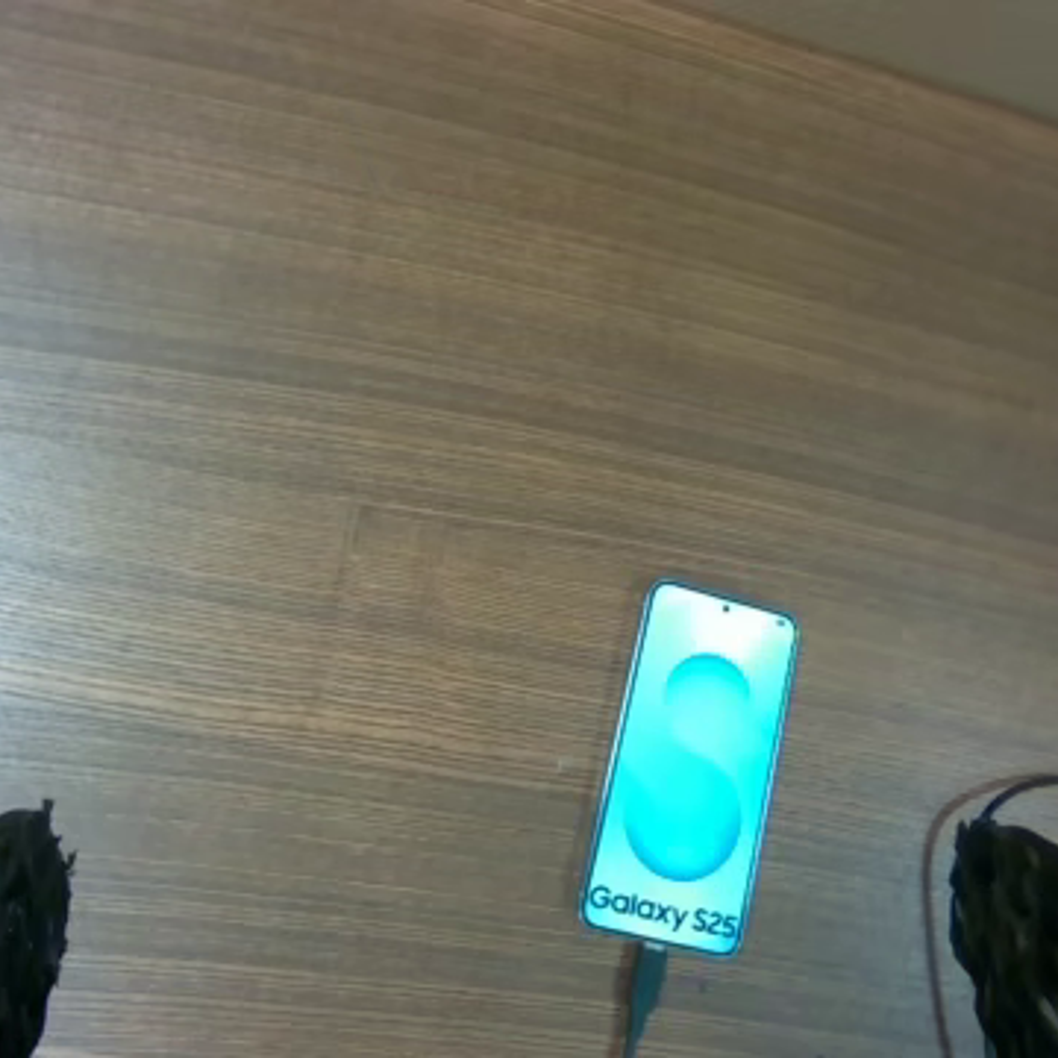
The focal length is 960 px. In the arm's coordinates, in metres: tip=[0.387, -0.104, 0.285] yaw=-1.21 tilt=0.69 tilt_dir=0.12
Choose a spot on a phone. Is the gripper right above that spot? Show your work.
Phone: pixel (712, 662)
Where the gripper would land: (377, 768)
Error right in the picture: about 0.141 m
Error up in the picture: about 0.046 m
Picture right, in the arm's axes = (cos(yaw), sin(yaw)) = (cos(-1.21), sin(-1.21)) = (0.353, -0.936)
Picture up, in the arm's axes = (-sin(yaw), cos(yaw)) = (0.936, 0.353)
Move = error right * picture right + error up * picture up = 0.141 * (0.353, -0.936) + 0.046 * (0.936, 0.353) = (0.093, -0.116) m
New position = tip + move = (0.387, -0.104) + (0.093, -0.116) = (0.480, -0.220) m
Distance to move = sqrt(0.093^2 + (-0.116)^2) = 0.149 m
Lined up (within 0.02 m)? 0.149 >= 0.02, so no
